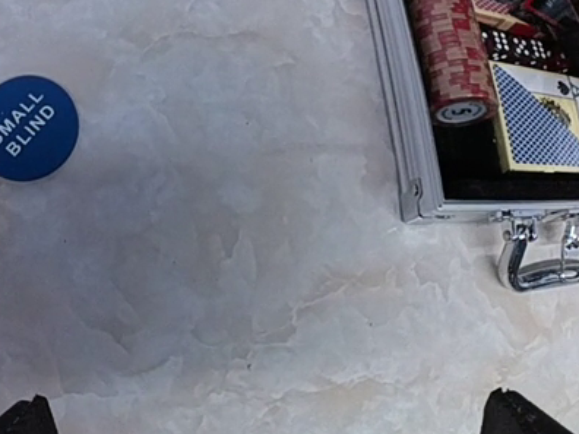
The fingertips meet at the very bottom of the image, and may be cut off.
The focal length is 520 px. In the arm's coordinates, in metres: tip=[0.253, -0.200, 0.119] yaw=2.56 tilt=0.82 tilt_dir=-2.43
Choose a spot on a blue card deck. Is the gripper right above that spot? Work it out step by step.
Blue card deck: pixel (546, 120)
Spot straight below the gripper: (189, 387)
Offset right in the image ≈ 0.191 m
Offset up in the image ≈ 0.128 m
Image right, in the arm's axes = (cos(yaw), sin(yaw)) = (cos(2.56), sin(2.56)) = (-0.836, 0.549)
Image up, in the arm's axes = (-sin(yaw), cos(yaw)) = (-0.549, -0.836)
Move = offset right × image right + offset up × image up = 0.191 × (-0.836, 0.549) + 0.128 × (-0.549, -0.836) = (-0.230, -0.002) m
New position = tip + move = (0.253, -0.200) + (-0.230, -0.002) = (0.023, -0.202) m
Distance to move = √((-0.230)² + (-0.002)²) = 0.230 m
Lined up (within 0.02 m)? 0.230 ≥ 0.02, so no
